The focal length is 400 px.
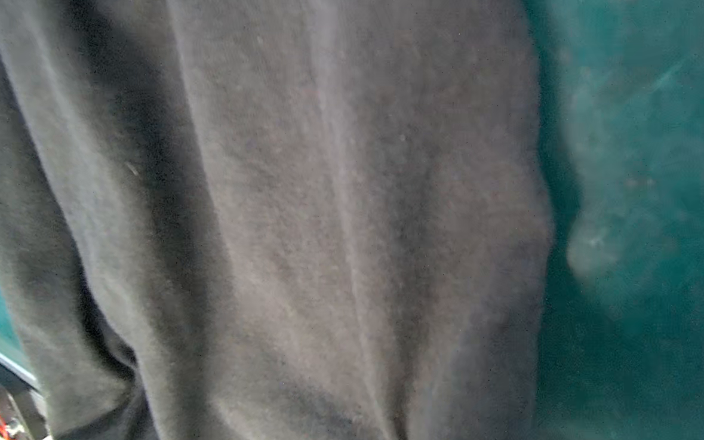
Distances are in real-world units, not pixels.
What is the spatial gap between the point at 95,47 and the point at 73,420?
122 mm

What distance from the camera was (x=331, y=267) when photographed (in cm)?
8.5

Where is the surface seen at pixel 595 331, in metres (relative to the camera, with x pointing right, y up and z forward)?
(0.046, -0.020, 0.069)

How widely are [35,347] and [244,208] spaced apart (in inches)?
4.07

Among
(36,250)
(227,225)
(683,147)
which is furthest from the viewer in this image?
(36,250)

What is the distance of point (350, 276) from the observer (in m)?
0.083

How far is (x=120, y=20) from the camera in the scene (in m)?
0.092

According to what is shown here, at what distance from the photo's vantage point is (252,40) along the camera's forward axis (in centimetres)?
7.6

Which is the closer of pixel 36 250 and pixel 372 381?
pixel 372 381

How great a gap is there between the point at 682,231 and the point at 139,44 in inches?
4.22

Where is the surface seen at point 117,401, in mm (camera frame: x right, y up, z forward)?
(-80, -60, 151)

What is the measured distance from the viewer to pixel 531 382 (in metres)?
0.067

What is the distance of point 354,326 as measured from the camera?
8.7 centimetres

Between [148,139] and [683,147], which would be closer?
[683,147]

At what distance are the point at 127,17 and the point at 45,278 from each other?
8.5cm

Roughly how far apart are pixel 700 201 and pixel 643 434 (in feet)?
0.147

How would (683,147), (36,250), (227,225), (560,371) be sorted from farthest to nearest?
(36,250) → (227,225) → (560,371) → (683,147)

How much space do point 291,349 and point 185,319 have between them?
31 mm

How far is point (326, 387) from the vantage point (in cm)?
10.1

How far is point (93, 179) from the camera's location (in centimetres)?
10.3

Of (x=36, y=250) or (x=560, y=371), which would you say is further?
(x=36, y=250)

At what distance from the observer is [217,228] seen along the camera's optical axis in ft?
0.336

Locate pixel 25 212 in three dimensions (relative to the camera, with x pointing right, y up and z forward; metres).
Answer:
(-0.091, 0.001, 0.132)
